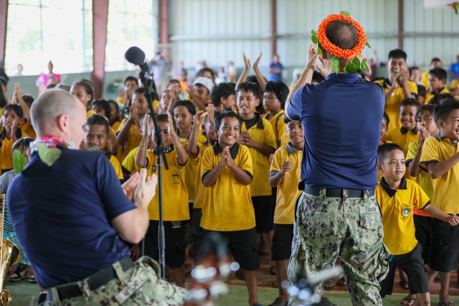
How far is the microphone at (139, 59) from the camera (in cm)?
268.2
